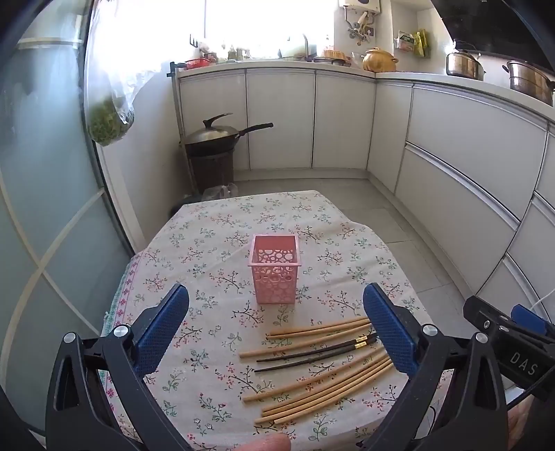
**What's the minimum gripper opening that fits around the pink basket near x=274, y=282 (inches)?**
2.7

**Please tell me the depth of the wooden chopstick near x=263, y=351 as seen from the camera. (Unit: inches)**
11.3

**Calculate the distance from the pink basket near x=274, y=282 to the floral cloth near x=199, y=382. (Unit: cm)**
20.0

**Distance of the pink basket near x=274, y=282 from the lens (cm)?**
32.7

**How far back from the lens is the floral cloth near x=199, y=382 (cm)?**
23.6

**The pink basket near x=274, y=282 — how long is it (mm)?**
119

